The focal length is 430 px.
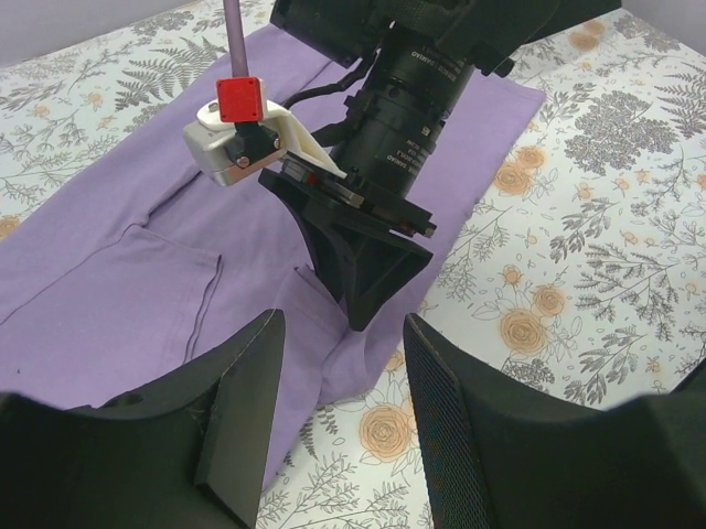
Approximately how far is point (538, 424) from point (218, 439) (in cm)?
5.5

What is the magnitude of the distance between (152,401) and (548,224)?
0.429 meters

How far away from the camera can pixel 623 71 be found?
1.787ft

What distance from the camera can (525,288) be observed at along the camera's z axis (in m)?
0.390

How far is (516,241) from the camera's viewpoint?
1.359 feet

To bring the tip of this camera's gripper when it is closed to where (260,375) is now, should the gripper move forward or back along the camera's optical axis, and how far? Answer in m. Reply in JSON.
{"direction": "back", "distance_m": 0.036}

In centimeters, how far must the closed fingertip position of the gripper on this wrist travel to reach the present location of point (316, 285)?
20.6

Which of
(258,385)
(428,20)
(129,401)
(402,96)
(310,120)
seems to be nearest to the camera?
(129,401)

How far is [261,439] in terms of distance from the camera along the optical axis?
11.5 centimetres

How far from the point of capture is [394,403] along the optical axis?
0.338m

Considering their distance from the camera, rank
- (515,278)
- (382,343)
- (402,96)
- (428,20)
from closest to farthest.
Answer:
(428,20) < (402,96) < (382,343) < (515,278)

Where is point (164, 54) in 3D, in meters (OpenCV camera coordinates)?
(-0.223, -0.266, 0.532)

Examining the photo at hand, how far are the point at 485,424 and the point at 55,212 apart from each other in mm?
456

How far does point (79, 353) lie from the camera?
34.6 cm

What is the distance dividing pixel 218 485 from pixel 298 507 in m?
0.259

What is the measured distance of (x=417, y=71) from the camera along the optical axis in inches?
9.39

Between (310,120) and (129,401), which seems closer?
(129,401)

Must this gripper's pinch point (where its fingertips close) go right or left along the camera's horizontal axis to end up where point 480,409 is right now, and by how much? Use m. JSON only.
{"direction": "right", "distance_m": 0.023}

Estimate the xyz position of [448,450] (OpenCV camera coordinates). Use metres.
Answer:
(0.020, 0.035, 0.083)

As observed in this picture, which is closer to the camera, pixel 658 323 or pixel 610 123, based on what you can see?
pixel 658 323

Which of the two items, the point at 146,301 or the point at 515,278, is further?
the point at 515,278

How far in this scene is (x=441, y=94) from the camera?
0.806ft

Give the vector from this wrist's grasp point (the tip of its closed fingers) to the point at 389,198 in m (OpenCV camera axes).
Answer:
(0.027, -0.058, 0.098)

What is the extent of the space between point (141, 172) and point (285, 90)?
18.3 centimetres

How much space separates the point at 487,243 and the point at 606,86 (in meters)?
0.299

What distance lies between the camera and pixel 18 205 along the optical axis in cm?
41.8

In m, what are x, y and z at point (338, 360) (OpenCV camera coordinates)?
(-0.005, 0.072, 0.339)
